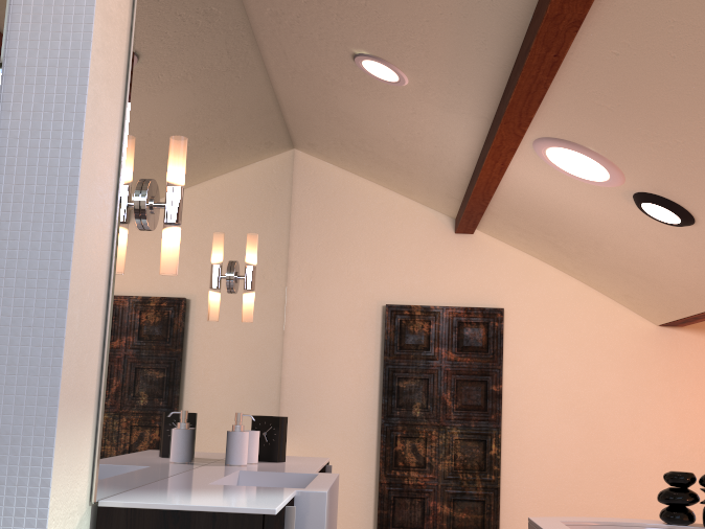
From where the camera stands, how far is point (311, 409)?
5.07 m

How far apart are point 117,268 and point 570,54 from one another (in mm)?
1440

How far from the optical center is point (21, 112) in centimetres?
176

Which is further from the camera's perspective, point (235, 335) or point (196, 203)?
point (235, 335)

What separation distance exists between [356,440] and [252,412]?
3.79ft

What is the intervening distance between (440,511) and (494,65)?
2764 mm

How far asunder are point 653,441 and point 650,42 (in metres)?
3.14

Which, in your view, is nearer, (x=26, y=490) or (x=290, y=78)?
(x=26, y=490)

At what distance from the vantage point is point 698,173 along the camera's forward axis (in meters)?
2.97

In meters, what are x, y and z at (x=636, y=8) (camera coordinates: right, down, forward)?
(0.68, -0.61, 2.26)

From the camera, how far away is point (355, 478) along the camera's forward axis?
16.4 ft

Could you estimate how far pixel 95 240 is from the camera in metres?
1.84

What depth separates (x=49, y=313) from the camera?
1.69 metres

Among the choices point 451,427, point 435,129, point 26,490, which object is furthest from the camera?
point 451,427

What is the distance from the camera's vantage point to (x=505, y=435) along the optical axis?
5.02 metres

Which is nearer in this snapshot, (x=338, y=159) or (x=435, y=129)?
(x=435, y=129)

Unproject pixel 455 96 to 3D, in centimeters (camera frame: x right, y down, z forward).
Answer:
(37, -61, 338)

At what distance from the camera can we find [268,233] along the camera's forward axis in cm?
433

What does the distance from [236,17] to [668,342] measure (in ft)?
10.00

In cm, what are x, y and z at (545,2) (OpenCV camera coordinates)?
(48, -65, 232)

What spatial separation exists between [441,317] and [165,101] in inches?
118

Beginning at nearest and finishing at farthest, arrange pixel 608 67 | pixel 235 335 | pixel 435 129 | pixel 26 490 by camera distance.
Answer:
pixel 26 490 < pixel 608 67 < pixel 235 335 < pixel 435 129

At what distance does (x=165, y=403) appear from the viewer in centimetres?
242
